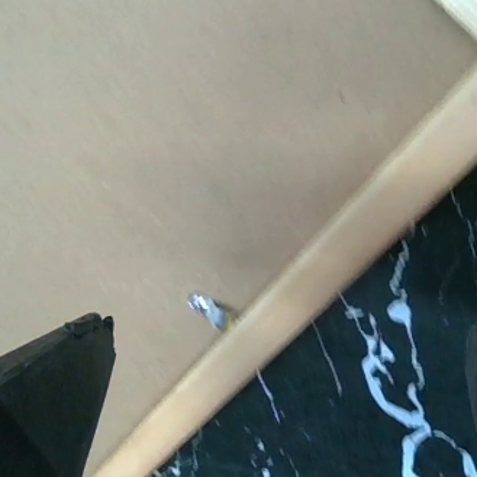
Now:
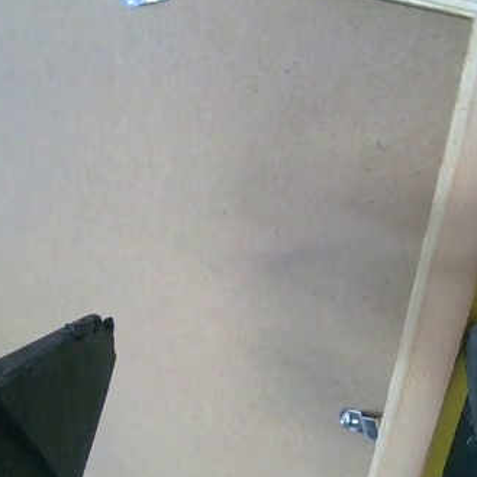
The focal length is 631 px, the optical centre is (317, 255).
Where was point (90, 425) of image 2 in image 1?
on the gripper
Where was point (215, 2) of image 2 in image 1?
out of view
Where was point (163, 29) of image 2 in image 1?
out of view
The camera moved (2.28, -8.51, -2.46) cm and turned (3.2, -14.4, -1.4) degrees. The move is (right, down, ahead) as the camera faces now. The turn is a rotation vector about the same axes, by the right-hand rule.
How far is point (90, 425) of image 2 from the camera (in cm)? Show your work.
Match in image 1: it moves with the camera, so can't triangulate
Depth by eye ≈ 13.5 cm
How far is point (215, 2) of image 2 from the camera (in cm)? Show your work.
Match in image 1: out of view, so can't triangulate
Depth by eye ≈ 17.7 cm
